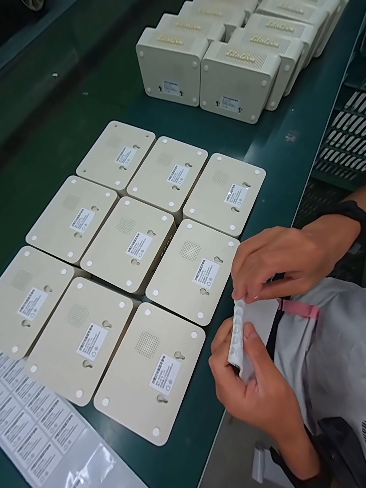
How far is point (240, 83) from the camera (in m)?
0.381
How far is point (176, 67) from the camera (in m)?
0.403
